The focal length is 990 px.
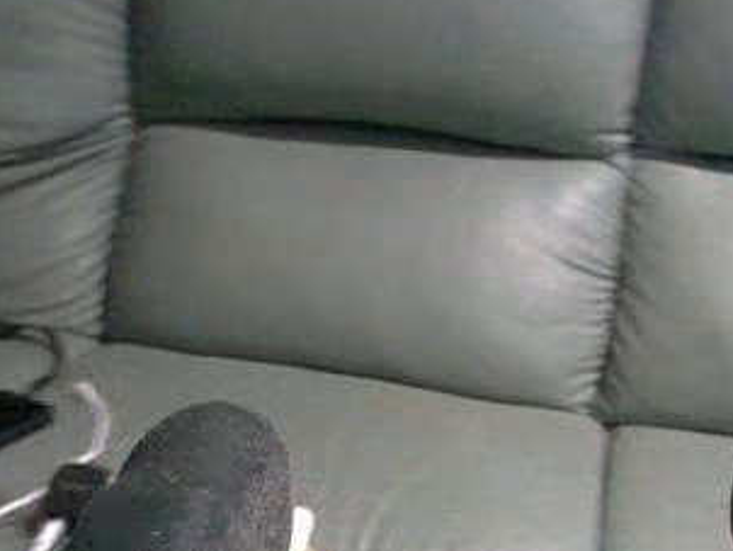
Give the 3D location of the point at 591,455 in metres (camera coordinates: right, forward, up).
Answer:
(0.197, 0.843, -0.158)

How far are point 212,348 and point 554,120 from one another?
39.4 cm

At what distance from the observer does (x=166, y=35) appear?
0.994m

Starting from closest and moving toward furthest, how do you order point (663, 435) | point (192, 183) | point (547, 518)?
point (547, 518), point (663, 435), point (192, 183)

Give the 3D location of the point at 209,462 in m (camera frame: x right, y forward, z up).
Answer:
(-0.013, 0.085, -0.016)

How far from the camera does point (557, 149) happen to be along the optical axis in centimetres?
94.5

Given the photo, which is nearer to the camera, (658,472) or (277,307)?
(658,472)

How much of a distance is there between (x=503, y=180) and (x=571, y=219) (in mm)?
75

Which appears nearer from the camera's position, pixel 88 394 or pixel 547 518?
pixel 547 518

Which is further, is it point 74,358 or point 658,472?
point 74,358

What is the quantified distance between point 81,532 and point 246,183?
3.019 feet

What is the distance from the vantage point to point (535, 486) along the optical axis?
79.4 centimetres

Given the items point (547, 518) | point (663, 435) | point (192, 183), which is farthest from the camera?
point (192, 183)

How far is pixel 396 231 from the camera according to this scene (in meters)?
0.943

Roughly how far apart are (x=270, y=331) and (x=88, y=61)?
32.0cm

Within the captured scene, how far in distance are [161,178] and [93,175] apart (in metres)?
0.075

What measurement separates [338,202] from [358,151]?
0.055m

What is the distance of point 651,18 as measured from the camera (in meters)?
0.905

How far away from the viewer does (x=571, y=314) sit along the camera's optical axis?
92.0cm

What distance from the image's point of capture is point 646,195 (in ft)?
3.047

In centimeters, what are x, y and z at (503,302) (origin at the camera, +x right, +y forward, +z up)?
(12.9, 92.0, -2.6)

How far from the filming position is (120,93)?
1.032 meters

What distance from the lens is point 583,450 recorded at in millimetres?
850
